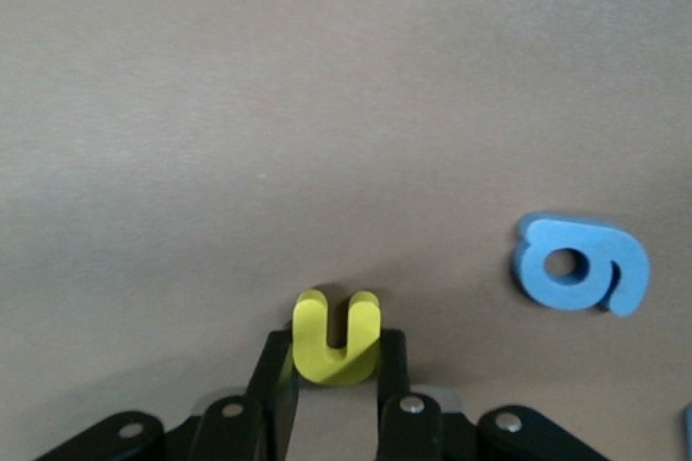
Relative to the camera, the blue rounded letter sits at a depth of 151mm.
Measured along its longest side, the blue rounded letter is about 35mm.
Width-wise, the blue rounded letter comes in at 25mm.
